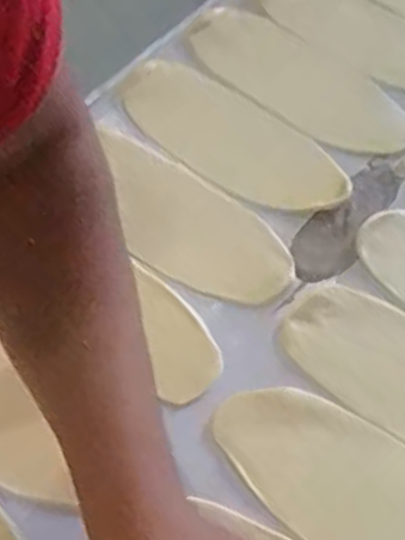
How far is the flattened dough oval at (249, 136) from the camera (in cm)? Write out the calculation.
Endpoints: (129, 75), (335, 205)
True size ≈ 19.5 cm
Size in the image = √((335 - 129)² + (205 - 75)²) = 244 px
Focal length ≈ 820 px
Depth = focal length · true size / size in the image = 820 · 19.5 / 244 = 65.5 cm
